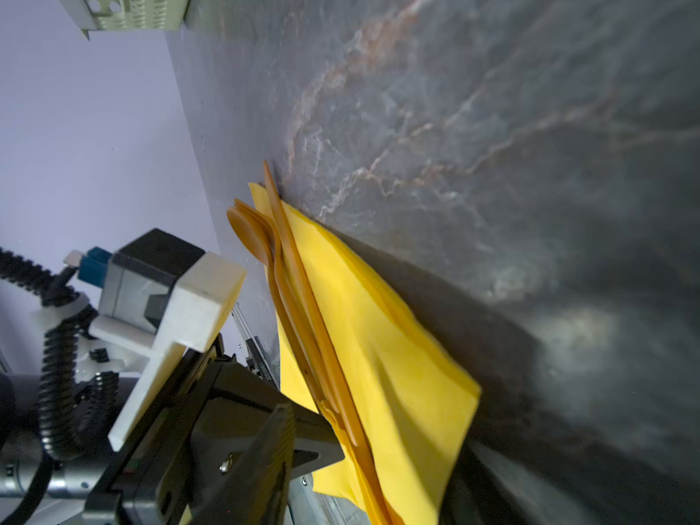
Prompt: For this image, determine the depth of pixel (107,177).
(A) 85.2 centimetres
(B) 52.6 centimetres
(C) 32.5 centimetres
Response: B

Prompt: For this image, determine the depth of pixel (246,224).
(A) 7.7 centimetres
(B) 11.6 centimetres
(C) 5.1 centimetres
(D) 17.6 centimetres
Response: D

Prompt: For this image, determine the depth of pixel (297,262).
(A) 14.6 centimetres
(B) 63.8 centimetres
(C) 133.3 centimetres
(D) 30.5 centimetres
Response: A

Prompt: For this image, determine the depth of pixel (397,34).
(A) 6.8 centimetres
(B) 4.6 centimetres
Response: A

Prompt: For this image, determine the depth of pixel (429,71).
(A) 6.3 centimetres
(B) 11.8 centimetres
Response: A

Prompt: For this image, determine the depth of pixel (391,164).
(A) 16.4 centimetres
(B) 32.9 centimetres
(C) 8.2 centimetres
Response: C

